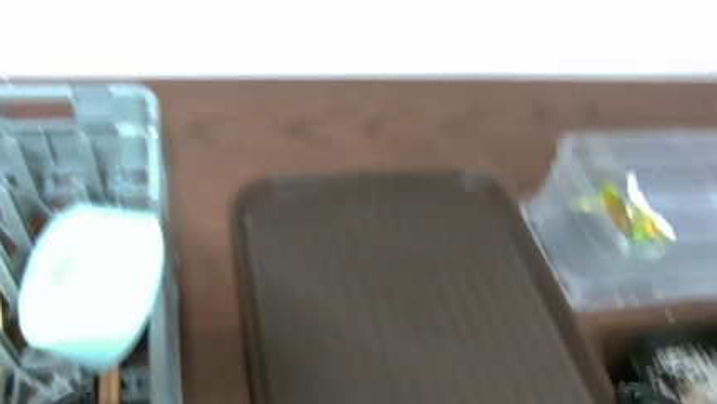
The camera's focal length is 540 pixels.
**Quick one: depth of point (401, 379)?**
44.8 centimeters

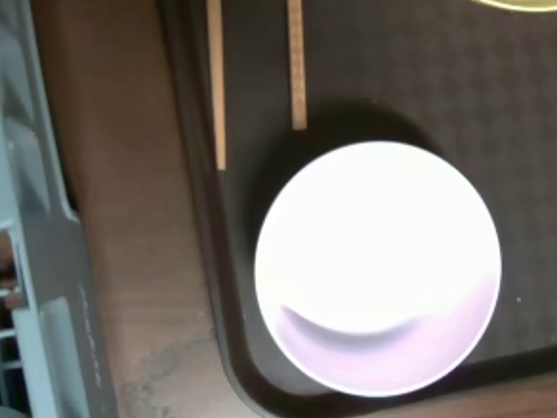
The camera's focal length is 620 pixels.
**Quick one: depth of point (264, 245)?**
30.6 centimeters

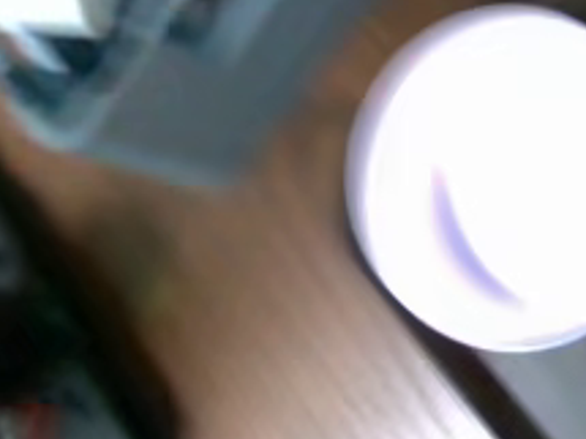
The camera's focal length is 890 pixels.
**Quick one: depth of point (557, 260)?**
34.4 centimeters

